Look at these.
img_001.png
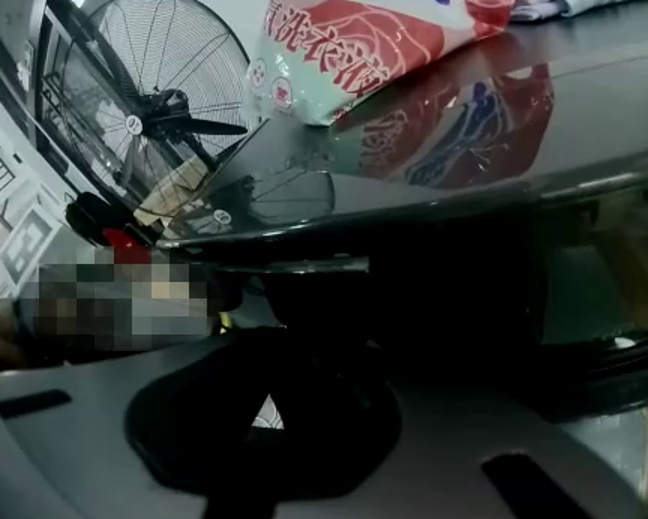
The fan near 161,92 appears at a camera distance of 18.2in.
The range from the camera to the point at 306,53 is 4.1in.
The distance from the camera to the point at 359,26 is 3.5in.
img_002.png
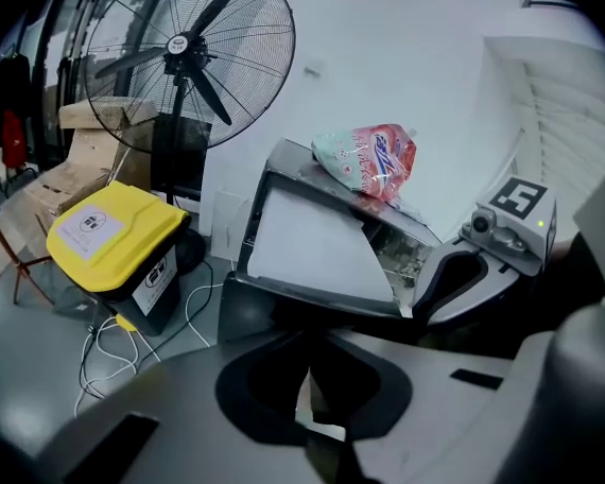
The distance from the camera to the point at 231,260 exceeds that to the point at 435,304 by 37.4in.
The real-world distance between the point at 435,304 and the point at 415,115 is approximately 47.5in.
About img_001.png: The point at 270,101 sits 5.6in from the camera.
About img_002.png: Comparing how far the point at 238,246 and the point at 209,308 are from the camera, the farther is the point at 238,246.
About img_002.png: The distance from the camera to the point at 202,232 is 42.6in.
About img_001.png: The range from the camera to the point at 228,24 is 13.7in.
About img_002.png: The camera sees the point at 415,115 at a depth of 28.6in.
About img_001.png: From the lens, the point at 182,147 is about 24.6in away.
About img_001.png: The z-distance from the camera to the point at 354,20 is 3.5in.
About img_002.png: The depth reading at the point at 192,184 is 47.6in.
